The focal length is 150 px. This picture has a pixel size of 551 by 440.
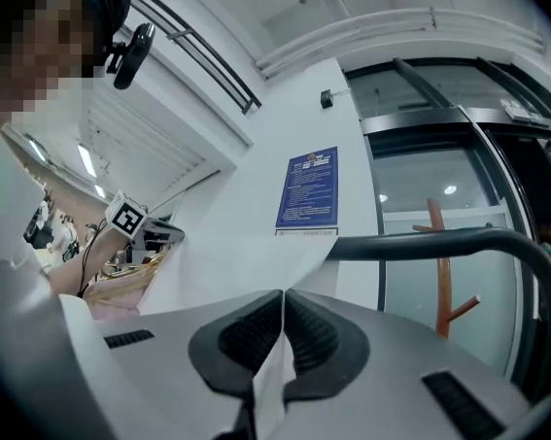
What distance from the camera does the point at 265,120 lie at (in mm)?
1465

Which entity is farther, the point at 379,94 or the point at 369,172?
the point at 379,94

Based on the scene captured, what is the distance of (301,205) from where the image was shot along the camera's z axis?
68.2cm

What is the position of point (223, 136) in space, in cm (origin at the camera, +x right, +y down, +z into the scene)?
(-47.4, -75.5, 119.5)

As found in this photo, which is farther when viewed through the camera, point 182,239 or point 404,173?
point 404,173

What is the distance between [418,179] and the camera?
0.737 m

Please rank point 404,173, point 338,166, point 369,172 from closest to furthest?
1. point 369,172
2. point 338,166
3. point 404,173

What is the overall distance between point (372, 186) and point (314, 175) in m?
0.292

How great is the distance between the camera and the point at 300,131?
3.162ft

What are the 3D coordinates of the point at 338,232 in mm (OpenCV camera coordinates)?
(240, 49, 530)

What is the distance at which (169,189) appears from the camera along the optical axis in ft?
8.537

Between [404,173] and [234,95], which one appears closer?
[404,173]

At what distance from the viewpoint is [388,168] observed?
0.891 metres

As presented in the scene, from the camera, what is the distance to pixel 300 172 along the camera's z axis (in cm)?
77.9

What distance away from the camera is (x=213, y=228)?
1.101 meters

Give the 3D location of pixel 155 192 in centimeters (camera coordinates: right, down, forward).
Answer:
(-291.7, -64.8, 302.7)

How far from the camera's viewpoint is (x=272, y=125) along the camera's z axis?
1291mm

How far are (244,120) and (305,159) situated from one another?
2.971ft

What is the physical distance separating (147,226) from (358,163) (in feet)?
2.616

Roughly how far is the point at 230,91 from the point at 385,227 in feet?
7.237

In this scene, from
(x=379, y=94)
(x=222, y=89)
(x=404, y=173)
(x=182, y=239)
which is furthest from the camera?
(x=379, y=94)

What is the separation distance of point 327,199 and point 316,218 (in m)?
0.096

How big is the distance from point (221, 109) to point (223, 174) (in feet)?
2.024
